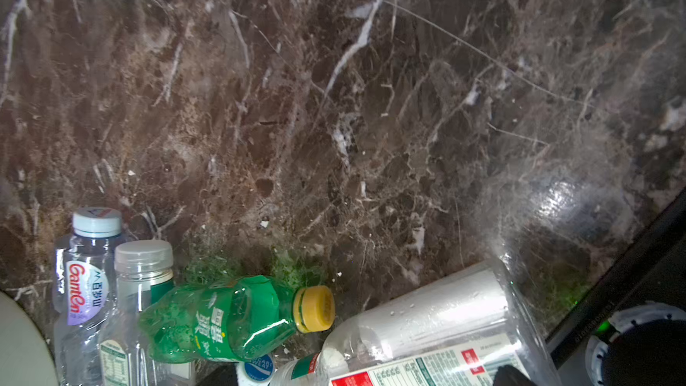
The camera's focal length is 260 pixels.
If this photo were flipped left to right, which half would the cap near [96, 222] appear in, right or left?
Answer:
right
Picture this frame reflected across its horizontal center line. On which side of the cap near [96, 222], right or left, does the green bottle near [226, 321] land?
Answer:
right
